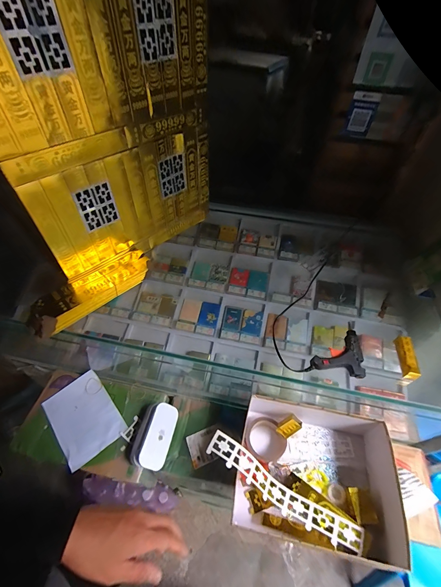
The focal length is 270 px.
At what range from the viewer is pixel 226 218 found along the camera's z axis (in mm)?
913

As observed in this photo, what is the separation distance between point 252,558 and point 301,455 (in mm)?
640

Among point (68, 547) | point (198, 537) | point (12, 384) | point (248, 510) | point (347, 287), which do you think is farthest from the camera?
point (12, 384)

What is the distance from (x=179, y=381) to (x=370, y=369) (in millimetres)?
509

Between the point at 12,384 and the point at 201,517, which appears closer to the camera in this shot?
the point at 201,517

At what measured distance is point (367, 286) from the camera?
31.42 inches

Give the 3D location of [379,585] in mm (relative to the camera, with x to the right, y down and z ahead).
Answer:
(515, 943, 870)

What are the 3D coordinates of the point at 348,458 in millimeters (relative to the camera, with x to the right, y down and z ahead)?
(299, 387, 631)

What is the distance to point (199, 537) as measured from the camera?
1.011 meters

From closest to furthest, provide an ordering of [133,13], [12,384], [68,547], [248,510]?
[68,547] → [133,13] → [248,510] → [12,384]

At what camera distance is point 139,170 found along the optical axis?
61.1 centimetres

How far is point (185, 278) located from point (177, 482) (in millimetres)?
544

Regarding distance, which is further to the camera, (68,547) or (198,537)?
(198,537)

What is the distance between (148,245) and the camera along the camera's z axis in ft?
2.572

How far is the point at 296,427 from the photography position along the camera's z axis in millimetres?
634

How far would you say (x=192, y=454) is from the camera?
0.649 m

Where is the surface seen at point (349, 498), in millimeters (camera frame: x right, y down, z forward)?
(274, 435, 571)

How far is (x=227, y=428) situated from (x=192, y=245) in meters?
0.559

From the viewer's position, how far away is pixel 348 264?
32.62 inches

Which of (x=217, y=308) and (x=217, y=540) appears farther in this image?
(x=217, y=540)

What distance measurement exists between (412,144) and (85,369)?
3.997 ft

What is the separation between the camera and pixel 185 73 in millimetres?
554

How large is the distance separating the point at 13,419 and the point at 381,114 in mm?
1748
